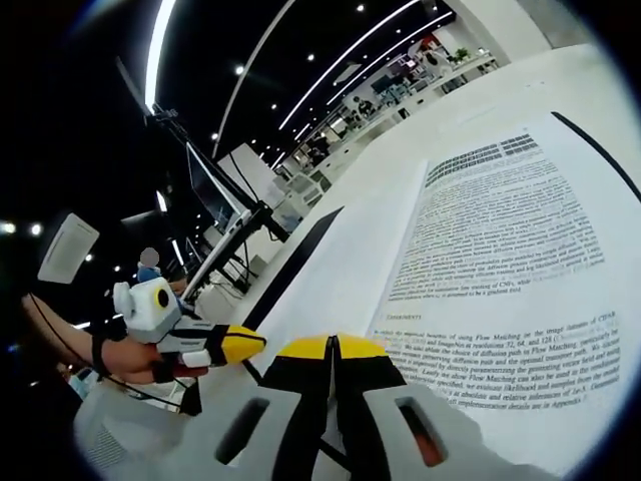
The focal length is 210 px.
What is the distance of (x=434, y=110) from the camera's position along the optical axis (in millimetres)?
532

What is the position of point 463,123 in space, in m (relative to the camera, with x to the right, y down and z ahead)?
(0.234, -0.213, 0.269)

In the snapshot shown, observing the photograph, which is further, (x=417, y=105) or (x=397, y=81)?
(x=397, y=81)

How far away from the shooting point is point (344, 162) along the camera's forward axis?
254.0cm

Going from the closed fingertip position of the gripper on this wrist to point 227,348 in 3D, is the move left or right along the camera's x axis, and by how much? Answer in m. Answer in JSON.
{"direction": "left", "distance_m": 0.113}

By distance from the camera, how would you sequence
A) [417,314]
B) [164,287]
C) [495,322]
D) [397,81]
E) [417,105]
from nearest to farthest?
1. [495,322]
2. [417,314]
3. [164,287]
4. [417,105]
5. [397,81]

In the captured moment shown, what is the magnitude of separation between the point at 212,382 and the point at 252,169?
15.690ft

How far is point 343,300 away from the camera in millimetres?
167

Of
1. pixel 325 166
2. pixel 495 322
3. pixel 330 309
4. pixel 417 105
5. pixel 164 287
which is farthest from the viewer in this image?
pixel 325 166

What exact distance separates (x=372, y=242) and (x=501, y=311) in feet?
0.487

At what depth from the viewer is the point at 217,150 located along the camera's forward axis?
3.978m

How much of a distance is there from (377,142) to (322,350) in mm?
891

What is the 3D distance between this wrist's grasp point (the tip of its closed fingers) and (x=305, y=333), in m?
0.051

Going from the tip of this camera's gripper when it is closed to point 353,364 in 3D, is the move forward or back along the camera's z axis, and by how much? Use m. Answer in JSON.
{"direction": "back", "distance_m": 0.047}

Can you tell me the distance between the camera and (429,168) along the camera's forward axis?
22.5 centimetres

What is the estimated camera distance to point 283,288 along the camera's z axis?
12.33 inches

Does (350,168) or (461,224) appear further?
(350,168)

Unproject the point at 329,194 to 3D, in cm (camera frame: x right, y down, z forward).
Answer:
(0.1, -15.7, 64.3)

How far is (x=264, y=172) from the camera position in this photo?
443.1cm

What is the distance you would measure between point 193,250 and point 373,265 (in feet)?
4.589

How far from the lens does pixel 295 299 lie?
0.244 m

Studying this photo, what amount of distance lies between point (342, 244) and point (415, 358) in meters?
0.193

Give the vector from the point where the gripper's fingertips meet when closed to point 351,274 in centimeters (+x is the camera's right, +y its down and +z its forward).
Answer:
(1.6, -3.6, 6.5)

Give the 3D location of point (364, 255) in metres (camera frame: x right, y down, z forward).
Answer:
(0.033, 0.009, 0.198)

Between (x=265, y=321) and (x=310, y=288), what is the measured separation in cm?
8.9

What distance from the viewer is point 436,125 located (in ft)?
1.239

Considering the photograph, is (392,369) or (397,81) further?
(397,81)
